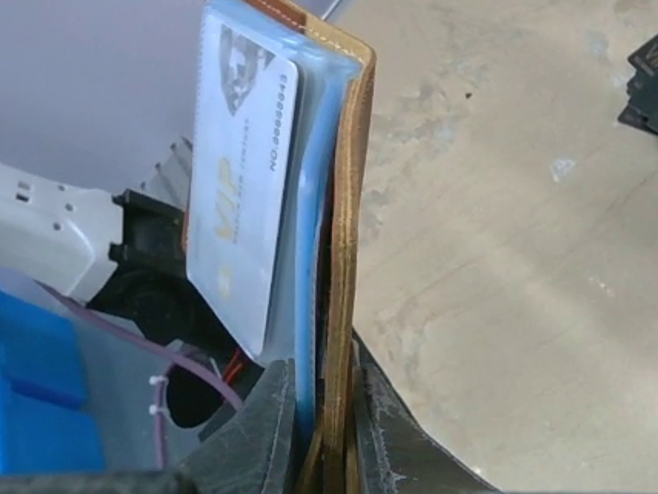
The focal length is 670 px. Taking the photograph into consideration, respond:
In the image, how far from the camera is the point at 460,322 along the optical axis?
1.431 feet

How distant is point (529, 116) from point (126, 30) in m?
0.43

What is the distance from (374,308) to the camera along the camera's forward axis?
1.607 feet

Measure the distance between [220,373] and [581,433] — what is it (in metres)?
0.29

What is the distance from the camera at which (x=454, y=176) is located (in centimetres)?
49.1

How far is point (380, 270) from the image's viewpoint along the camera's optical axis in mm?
501

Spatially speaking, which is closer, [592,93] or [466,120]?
[592,93]

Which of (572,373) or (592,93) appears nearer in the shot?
(572,373)

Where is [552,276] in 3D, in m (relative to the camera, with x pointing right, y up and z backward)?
(0.137, -0.018, -0.405)

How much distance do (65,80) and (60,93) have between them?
1.4cm

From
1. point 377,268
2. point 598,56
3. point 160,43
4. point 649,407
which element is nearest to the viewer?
point 649,407

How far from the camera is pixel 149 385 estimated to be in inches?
24.54

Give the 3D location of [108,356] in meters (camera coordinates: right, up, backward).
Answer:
(-0.230, -0.114, -0.696)

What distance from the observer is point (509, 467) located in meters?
0.37

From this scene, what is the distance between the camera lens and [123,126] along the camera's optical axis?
2.425ft

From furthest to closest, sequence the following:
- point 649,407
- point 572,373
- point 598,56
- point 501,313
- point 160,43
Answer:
point 160,43 → point 598,56 → point 501,313 → point 572,373 → point 649,407

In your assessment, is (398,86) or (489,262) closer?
(489,262)

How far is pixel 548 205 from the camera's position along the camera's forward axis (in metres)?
0.43

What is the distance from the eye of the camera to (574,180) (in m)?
0.42

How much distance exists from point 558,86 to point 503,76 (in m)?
0.05

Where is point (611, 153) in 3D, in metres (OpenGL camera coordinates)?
(0.176, 0.058, -0.413)

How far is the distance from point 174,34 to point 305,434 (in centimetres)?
67.9

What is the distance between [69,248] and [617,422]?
34.1cm
